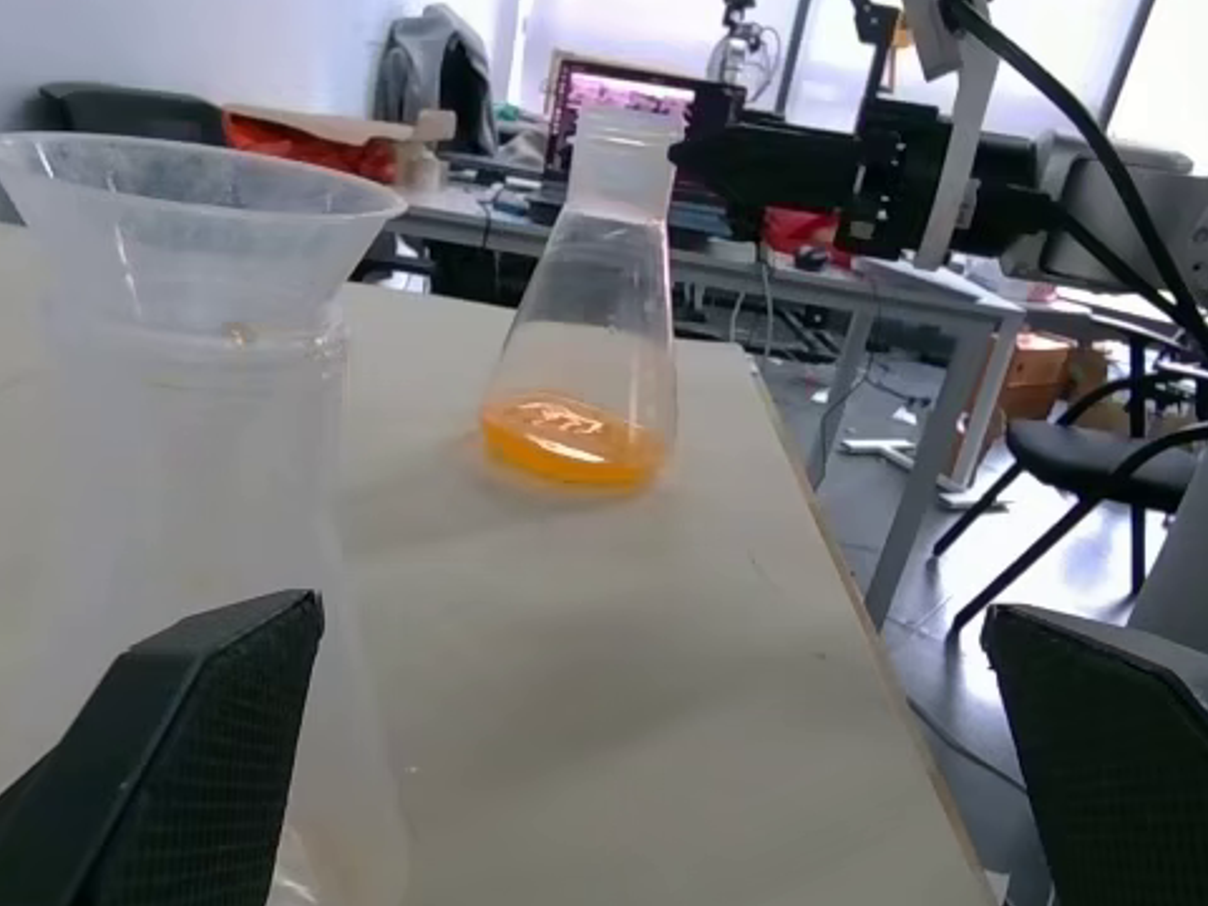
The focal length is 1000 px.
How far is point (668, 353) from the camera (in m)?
0.45
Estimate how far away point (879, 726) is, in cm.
31.7
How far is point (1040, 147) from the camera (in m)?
0.36
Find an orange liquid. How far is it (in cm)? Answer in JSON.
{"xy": [547, 436], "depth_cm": 45.4}
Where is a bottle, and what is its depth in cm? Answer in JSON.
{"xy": [580, 398], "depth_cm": 44.3}
